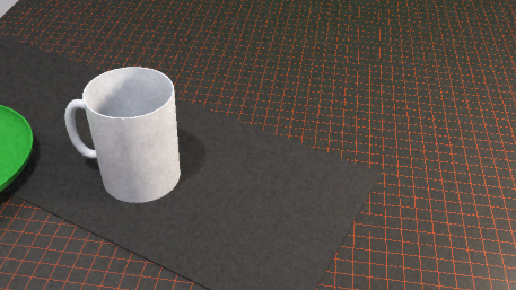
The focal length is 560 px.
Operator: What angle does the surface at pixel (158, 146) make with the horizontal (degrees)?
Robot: 89
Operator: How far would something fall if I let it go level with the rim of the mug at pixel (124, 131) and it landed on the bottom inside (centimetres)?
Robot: 11.3
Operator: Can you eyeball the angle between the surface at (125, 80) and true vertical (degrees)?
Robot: 0
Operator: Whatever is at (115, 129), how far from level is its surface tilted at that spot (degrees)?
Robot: 89
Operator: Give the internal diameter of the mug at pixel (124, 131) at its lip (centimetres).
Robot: 9.0
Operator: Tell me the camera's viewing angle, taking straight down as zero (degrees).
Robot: 49
